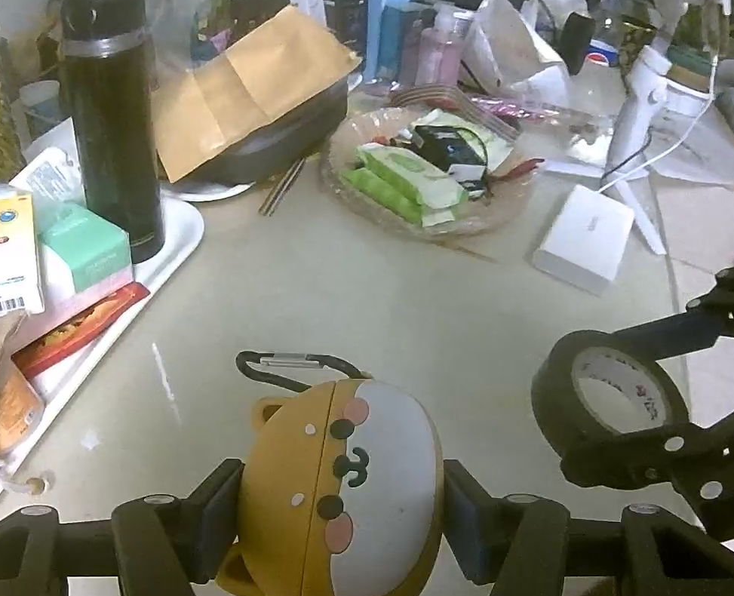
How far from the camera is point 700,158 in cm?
123.9

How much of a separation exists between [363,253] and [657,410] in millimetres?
324

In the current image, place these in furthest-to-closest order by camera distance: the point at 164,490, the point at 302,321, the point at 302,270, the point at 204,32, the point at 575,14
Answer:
the point at 575,14, the point at 204,32, the point at 302,270, the point at 302,321, the point at 164,490

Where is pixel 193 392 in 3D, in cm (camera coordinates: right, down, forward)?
(-12.0, 6.4, 37.1)

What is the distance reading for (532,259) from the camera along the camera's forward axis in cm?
52.5

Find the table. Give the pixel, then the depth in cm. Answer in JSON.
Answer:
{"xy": [385, 309], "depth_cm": 45.4}

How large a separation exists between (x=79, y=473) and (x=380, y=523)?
28.2 cm

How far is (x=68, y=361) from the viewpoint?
0.366 meters

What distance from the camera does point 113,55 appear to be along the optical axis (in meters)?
0.343

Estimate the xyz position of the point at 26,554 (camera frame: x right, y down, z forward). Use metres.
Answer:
(-0.054, 0.040, 0.070)

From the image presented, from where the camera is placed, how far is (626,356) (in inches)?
9.16

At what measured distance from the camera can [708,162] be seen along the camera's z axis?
122.8cm

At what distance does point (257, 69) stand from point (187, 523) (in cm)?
49.3

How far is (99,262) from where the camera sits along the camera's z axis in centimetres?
38.5

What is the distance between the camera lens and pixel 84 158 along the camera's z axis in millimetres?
390

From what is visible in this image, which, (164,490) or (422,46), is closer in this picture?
(164,490)

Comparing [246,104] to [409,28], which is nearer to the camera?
[246,104]

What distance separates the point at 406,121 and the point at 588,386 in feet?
1.602

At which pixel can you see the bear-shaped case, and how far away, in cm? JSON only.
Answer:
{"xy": [348, 498], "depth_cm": 11.1}
